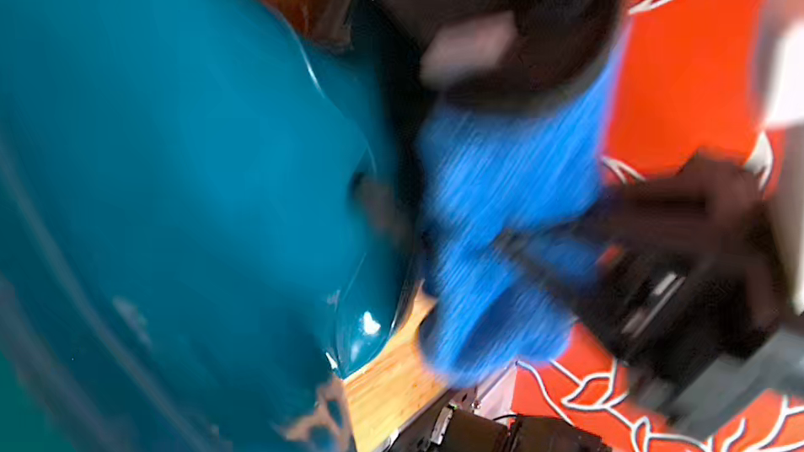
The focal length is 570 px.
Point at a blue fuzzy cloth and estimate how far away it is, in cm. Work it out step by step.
Location: (511, 171)
Endpoints: (425, 188), (582, 213)
Span in the image = sqrt((582 - 425)^2 + (213 - 188)^2) = 159 px
Actual span ≈ 6.2 cm
Depth = focal length * actual span / span in the image = 570 * 6.2 / 159 = 22.2 cm
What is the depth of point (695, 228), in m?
0.212
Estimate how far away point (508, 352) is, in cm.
25.0
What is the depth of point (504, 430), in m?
0.522
